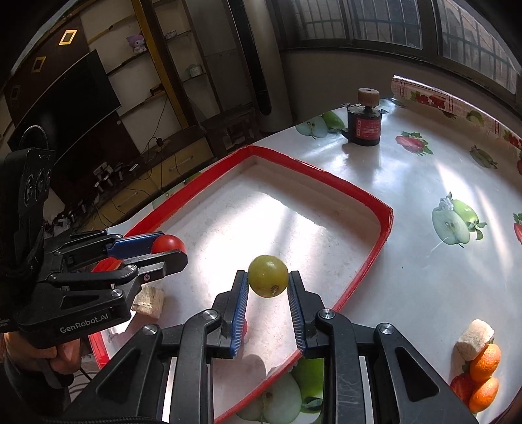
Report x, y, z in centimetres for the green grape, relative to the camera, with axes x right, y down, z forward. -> 0.1, 2.9, 11.3
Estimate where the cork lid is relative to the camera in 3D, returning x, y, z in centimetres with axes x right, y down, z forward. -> 14.7, -18.2, 21.8
